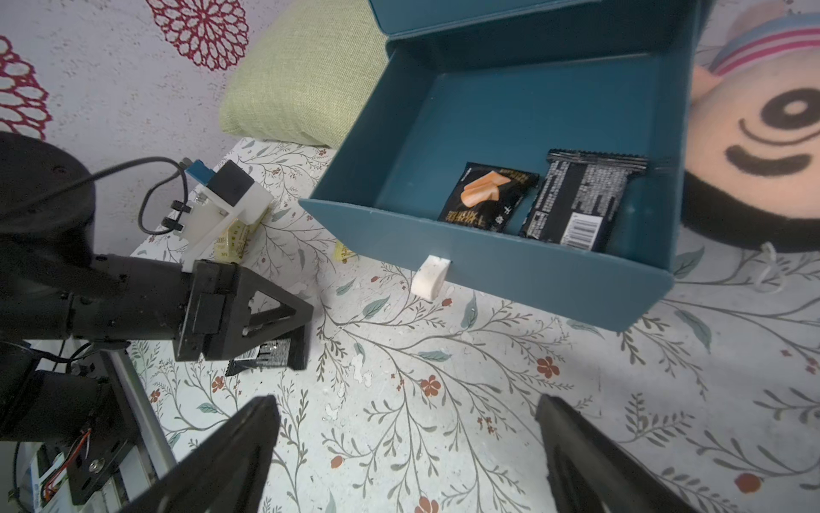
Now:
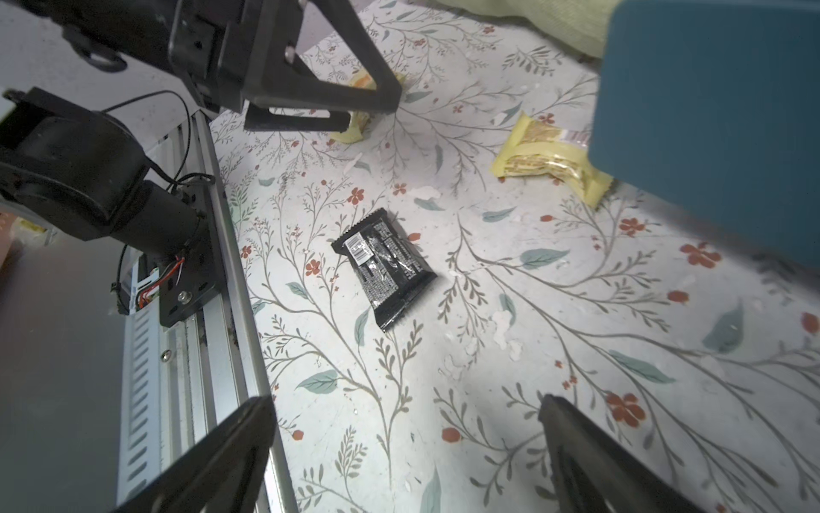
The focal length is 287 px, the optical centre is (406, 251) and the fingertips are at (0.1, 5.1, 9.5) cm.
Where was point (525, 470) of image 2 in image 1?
[384, 458]
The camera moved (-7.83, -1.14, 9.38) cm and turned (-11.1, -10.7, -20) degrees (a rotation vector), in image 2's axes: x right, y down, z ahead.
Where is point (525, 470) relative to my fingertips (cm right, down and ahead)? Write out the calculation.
Same point in image 1: (384, 458)
Lens distortion: small
With the camera's turn undone = (384, 458) rotated by (11.1, 10.7, 20) degrees = (384, 373)
Shift in x = 384 - 525 = -141 px
Pixels from centre = 384 - 406 = -22 px
Depth = (focal length * move right - pixels from centre * move ahead) / shift = (287 * (-7.83) - (-22) * 9.38) / (-141) = (-2247.21 - (-206.36)) / (-141) = -2040.85 / (-141) = 14.5 cm
Right of the camera ~ 6.1 cm
Down from the camera ~ 10.4 cm
From the fingertips = (right, down, depth) - fingertips = (6.1, 10.4, 14.5) - (0.1, 5.1, 9.5) = (6.0, 5.3, 5.0) cm
Would the fingertips close on that exact spot? no
